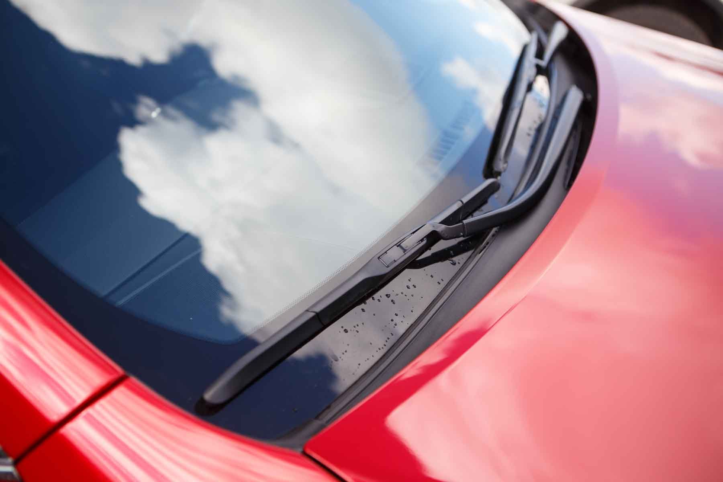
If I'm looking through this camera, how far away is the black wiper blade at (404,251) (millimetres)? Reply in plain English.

Seen from the camera, the black wiper blade at (404,251) lies at a depth of 1318 millimetres.

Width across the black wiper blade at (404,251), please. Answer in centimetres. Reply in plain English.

A grasp on the black wiper blade at (404,251) requires a jaw opening of about 3.4 centimetres.

